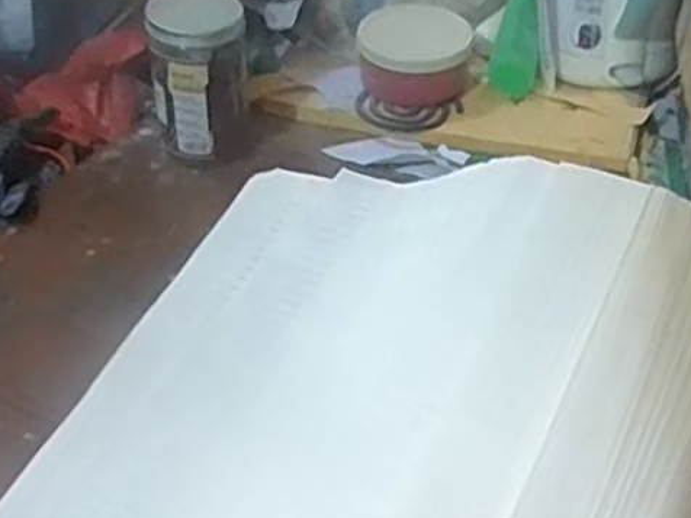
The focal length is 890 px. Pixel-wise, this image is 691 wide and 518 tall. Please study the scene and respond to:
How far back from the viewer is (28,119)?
2.775 feet

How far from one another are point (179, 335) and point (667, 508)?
0.932 ft

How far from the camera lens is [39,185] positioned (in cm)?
81.5

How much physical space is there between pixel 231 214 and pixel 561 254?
236 millimetres

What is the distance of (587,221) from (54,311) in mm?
407

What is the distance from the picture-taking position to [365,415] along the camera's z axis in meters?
0.452

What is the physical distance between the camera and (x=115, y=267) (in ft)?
2.361

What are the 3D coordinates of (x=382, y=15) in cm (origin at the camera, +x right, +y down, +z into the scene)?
(3.9, -24.5, 92.9)

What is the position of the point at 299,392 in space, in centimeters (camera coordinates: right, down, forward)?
(-2.4, 7.3, 47.5)

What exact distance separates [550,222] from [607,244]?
38mm

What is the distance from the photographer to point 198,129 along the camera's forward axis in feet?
2.701

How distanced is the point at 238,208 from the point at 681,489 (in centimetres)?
35.6

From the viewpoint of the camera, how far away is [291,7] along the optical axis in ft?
3.164

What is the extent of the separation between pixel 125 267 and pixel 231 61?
223 mm

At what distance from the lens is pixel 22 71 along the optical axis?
3.011ft

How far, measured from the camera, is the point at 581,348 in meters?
0.445

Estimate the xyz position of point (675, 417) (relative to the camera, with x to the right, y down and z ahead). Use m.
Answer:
(0.159, 0.077, 0.417)

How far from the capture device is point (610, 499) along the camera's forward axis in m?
0.373
